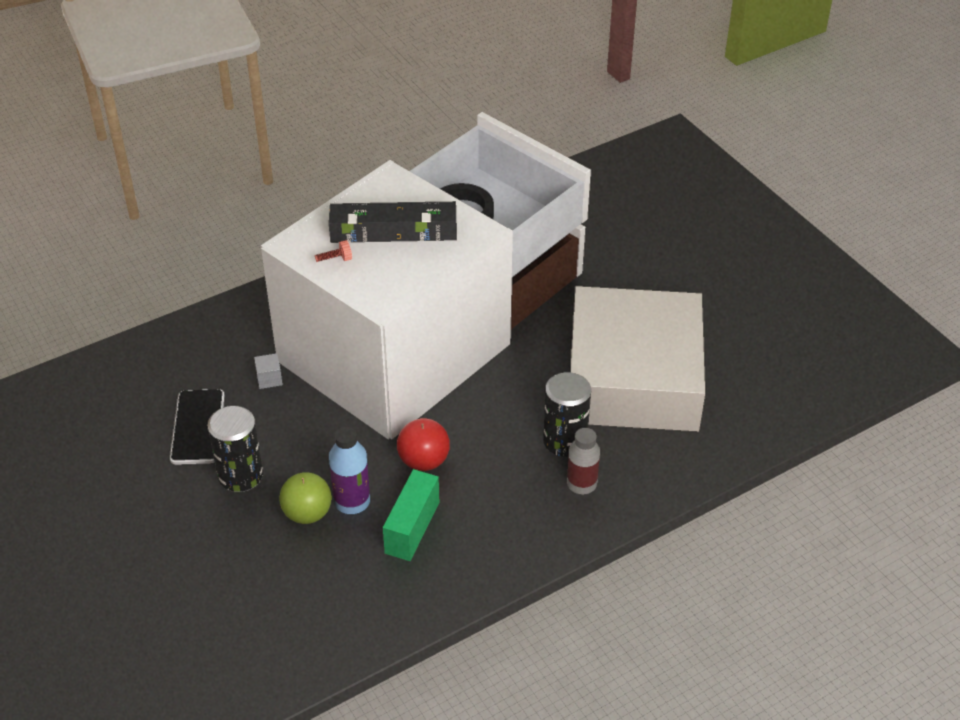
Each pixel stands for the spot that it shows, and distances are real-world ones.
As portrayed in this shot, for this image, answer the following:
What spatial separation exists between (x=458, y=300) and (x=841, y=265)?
0.726m

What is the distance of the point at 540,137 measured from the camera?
420.1cm

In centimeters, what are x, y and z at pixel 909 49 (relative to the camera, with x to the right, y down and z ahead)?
(133.5, -96.5, 451.5)

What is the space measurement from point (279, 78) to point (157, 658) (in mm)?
2781

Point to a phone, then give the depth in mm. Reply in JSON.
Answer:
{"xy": [194, 426], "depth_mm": 2199}

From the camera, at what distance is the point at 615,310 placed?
7.431ft

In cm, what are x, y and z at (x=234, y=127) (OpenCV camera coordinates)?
(-71.5, -67.8, 423.2)

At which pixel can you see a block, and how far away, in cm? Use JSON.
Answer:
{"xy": [411, 515], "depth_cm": 201.7}

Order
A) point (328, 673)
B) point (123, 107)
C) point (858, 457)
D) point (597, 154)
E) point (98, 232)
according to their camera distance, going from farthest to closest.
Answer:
1. point (123, 107)
2. point (98, 232)
3. point (858, 457)
4. point (597, 154)
5. point (328, 673)

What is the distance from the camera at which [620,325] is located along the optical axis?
2242 millimetres

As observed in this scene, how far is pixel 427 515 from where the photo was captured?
2062 millimetres

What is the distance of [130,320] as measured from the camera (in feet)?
12.045

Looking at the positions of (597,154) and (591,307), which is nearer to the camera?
(591,307)

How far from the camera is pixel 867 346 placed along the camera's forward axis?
91.79 inches

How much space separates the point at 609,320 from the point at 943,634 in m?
1.258

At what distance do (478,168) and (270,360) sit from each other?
19.46 inches

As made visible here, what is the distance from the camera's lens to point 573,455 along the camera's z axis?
2072mm

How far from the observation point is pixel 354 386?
2173 mm

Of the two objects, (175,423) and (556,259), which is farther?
(556,259)
